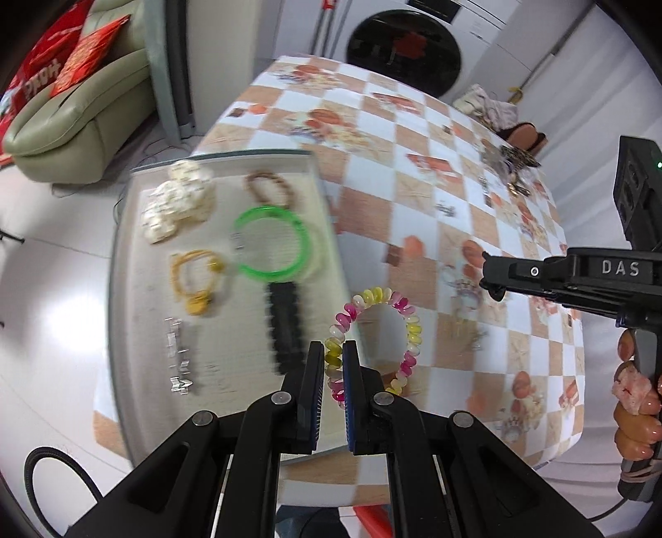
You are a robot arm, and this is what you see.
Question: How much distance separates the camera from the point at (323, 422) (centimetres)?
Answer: 20.1 centimeters.

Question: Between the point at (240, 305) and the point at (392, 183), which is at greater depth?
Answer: The point at (392, 183).

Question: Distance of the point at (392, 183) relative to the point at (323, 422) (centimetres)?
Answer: 29.6 centimeters.

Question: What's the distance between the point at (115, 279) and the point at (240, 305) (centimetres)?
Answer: 12.4 centimeters.

